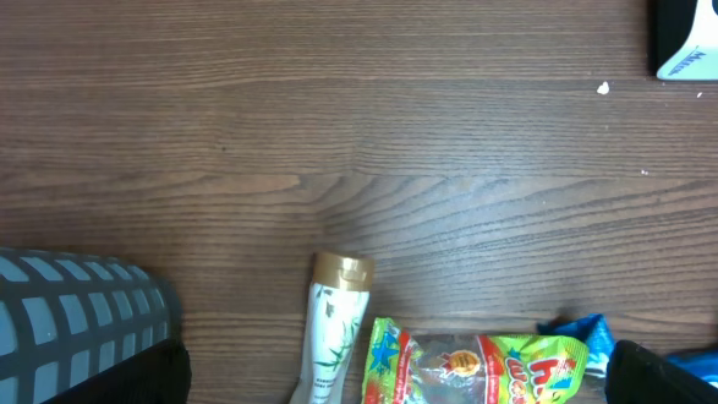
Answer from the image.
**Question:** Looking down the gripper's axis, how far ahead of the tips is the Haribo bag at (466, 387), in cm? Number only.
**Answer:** 15

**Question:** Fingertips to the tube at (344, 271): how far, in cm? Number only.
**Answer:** 21

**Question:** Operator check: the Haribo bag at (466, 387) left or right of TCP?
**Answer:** right

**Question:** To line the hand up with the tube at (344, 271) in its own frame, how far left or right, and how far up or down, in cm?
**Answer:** 4 left and 9 down

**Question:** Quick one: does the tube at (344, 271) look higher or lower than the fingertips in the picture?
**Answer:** Higher.

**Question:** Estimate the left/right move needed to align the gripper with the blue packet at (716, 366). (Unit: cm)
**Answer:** 26 right

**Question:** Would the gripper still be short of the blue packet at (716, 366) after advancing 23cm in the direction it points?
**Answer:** No.

